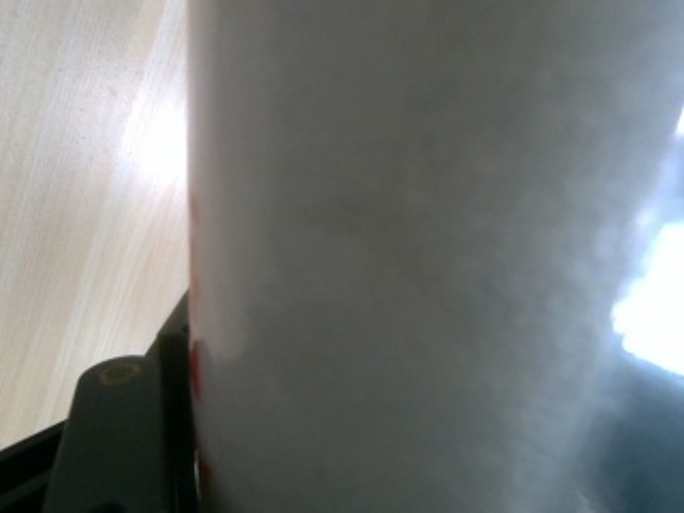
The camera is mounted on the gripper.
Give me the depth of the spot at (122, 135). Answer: I'd estimate 22.0 cm.
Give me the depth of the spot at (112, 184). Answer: I'd estimate 22.3 cm.
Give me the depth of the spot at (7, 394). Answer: I'd estimate 19.7 cm.
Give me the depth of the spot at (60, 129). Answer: I'd estimate 17.7 cm.
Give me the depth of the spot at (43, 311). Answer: I'd estimate 20.3 cm.
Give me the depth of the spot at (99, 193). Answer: I'd estimate 21.6 cm.
